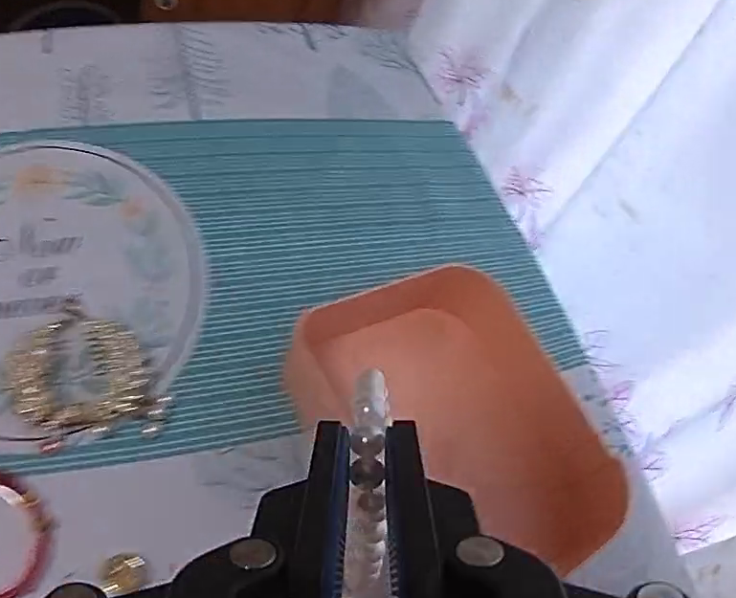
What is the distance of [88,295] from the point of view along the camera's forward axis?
0.986 feet

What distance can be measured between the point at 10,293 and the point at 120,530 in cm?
14.3

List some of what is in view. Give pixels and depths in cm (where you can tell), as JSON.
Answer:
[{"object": "white pearl strand", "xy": [368, 404]}, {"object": "open pink box", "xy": [480, 365], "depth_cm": 35.9}]

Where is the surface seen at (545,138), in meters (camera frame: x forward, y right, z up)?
(0.606, 0.193, 0.174)

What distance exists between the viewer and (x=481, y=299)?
351 mm

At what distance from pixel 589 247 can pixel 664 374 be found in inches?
5.62

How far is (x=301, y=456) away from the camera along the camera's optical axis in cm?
29.4

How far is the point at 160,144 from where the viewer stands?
0.373 meters

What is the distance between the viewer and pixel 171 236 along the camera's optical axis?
0.338m

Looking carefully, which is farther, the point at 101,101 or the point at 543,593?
the point at 101,101

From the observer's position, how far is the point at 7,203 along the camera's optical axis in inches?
12.21

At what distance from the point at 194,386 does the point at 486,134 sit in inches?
18.35

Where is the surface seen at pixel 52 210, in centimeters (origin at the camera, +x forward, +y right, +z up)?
(31.8, -19.2, 5.2)

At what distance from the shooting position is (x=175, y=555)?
0.247 m

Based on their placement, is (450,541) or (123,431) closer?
(450,541)

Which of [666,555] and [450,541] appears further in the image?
[666,555]

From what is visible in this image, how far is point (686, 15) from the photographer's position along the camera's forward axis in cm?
44.9

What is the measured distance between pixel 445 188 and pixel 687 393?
11.23 inches
